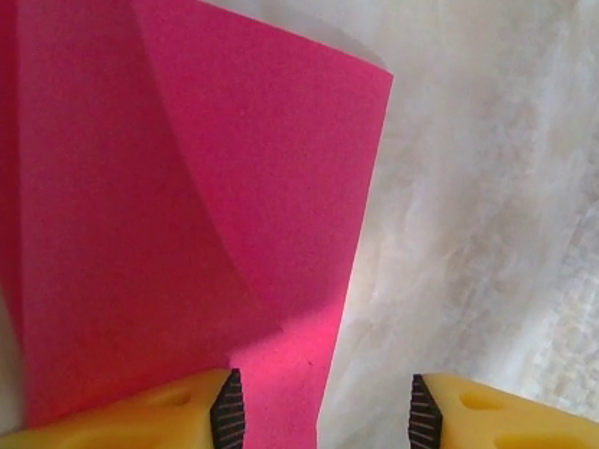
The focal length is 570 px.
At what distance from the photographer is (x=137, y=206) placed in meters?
0.073

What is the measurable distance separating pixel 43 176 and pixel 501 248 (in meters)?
0.152

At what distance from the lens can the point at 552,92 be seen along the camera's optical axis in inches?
7.04

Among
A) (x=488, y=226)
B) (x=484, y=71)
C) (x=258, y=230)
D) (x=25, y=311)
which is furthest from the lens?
(x=488, y=226)

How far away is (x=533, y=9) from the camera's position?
15.1 centimetres

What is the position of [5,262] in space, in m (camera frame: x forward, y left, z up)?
(0.065, 0.033, -0.004)

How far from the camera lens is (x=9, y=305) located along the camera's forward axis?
0.067 metres

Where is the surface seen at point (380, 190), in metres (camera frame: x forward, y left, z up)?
(0.119, -0.017, 0.007)

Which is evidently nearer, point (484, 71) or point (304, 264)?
point (304, 264)

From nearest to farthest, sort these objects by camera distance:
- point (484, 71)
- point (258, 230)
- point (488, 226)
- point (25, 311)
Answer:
point (25, 311), point (258, 230), point (484, 71), point (488, 226)

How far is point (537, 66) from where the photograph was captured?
16.4cm

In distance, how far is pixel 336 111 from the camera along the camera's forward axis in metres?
0.097

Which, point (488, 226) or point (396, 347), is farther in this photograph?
point (488, 226)

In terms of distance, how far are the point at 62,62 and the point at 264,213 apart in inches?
1.55

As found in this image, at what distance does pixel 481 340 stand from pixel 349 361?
0.264 feet

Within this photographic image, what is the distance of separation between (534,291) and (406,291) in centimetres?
10.7

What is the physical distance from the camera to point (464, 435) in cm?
7.0

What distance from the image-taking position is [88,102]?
0.212ft

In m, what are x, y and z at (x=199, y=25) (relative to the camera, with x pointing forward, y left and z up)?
(0.072, 0.013, 0.026)

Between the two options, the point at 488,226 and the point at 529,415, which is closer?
the point at 529,415

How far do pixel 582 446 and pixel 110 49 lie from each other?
0.073m

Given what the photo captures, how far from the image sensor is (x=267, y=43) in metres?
0.082

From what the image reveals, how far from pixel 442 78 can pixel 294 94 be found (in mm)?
51
